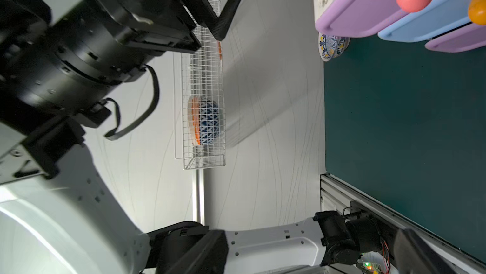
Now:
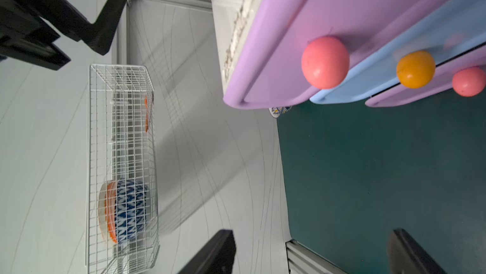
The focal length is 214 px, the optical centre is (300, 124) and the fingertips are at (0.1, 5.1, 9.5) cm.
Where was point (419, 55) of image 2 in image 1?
out of view
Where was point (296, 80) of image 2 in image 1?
[382, 8]
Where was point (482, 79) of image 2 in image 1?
out of view
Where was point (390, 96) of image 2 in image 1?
[451, 39]
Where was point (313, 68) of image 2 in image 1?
out of view
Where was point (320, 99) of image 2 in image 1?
[387, 34]
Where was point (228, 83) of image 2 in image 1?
[326, 7]
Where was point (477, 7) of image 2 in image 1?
out of view
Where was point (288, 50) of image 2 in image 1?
out of view
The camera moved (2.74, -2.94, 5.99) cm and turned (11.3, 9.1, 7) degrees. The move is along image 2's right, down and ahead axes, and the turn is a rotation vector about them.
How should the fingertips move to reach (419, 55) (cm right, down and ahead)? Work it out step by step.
Match in image 1: out of view, so can't triangulate
Depth: about 13.2 cm
Right of the camera: about 7.3 cm
Down from the camera: about -4.0 cm
Offset = (right, down, depth) - fingertips = (7.3, -4.0, 13.2) - (0.1, 5.1, 9.5) = (7.2, -9.1, 3.7) cm
If I closed now, would that point be between the fingertips? no
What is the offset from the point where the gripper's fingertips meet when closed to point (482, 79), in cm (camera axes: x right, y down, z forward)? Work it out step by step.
Match in image 1: out of view, so can't triangulate
Depth: about 16.5 cm
Right of the camera: about 14.1 cm
Down from the camera: about -3.2 cm
Offset = (right, down, depth) - fingertips = (14.1, -3.2, 16.5) - (0.1, 5.1, 9.5) = (14.0, -8.3, 7.0) cm
If I closed now, would that point be between the fingertips? no
